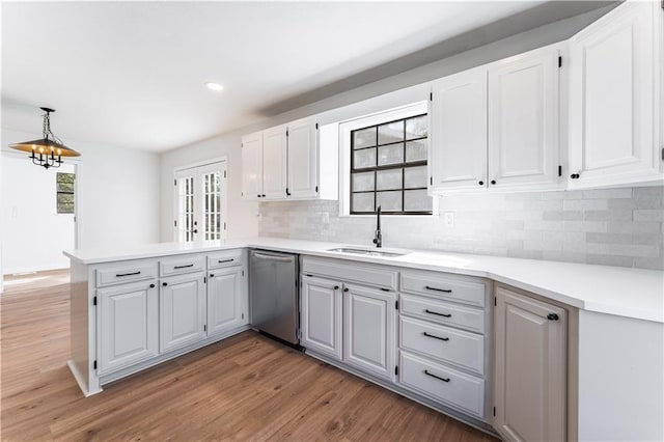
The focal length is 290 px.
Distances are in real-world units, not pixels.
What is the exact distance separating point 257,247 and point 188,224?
3.31 metres

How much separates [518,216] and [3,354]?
434 centimetres

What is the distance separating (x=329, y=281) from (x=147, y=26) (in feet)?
7.35

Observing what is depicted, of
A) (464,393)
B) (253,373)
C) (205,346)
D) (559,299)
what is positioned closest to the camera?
(559,299)

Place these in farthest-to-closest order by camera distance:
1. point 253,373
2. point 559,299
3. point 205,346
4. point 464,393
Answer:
point 205,346 → point 253,373 → point 464,393 → point 559,299

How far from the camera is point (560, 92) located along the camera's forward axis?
5.29ft

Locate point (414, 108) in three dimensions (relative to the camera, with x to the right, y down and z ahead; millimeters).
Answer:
(695, -948, 2406)

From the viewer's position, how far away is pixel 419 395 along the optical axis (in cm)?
190

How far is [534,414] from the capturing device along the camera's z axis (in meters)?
1.31

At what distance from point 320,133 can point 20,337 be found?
3.56 m

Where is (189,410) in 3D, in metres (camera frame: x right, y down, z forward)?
(-0.90, 1.20, 1.81)

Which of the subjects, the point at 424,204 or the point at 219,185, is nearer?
the point at 424,204

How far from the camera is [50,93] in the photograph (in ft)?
10.2

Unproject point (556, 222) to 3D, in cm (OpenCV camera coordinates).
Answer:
(148, 1, 188)

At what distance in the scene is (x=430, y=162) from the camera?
7.00 ft

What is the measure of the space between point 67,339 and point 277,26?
3.40m

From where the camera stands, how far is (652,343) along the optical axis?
96 cm

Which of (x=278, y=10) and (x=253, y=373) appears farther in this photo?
(x=253, y=373)

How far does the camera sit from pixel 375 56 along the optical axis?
235 centimetres

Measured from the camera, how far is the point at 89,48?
2.23m

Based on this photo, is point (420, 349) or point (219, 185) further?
point (219, 185)

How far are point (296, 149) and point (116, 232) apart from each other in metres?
4.73

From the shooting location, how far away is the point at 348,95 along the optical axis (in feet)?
9.77
